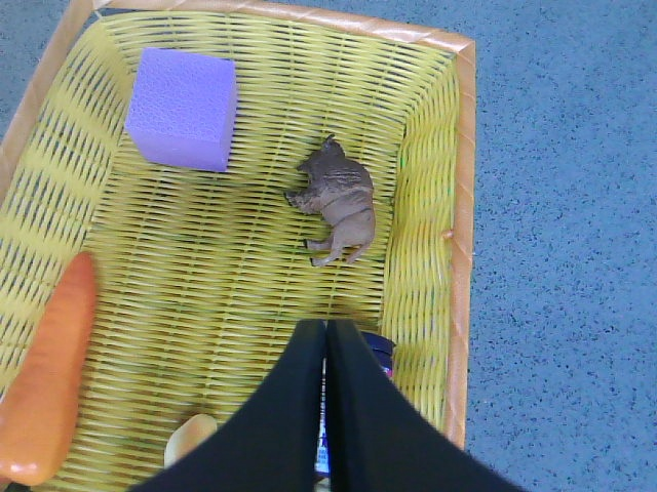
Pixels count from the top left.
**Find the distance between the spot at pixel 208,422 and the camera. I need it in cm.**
30.7 centimetres

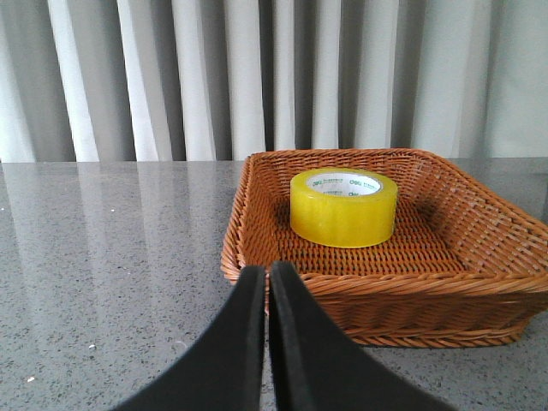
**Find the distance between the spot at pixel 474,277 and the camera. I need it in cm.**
25.9 centimetres

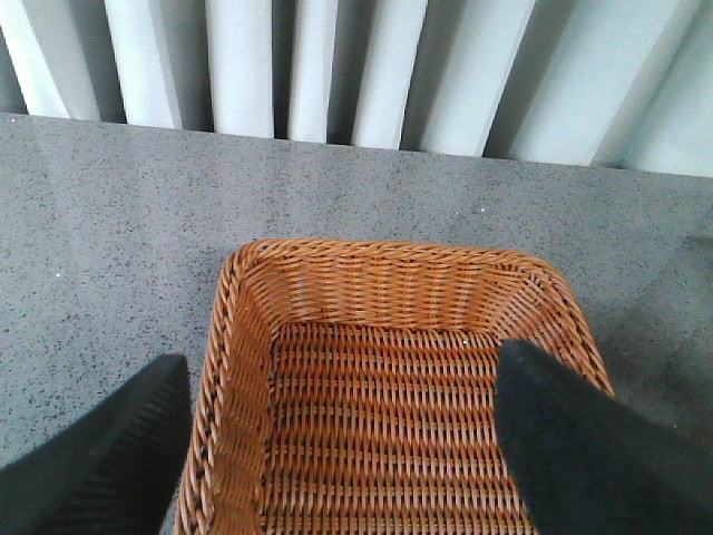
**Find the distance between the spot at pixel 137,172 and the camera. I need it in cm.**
51.5 centimetres

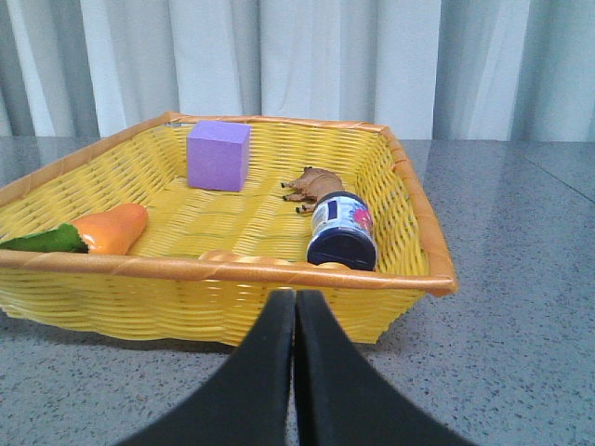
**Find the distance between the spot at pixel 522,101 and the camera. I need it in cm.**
74.6 centimetres

